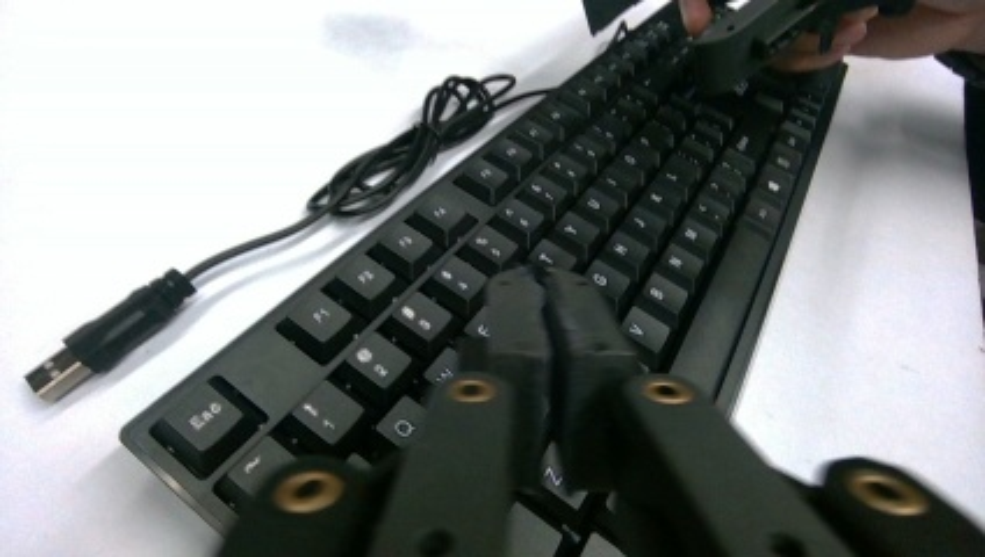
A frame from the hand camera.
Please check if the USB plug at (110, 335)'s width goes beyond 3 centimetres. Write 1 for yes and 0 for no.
0
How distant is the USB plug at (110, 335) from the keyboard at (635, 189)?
~18.9 centimetres
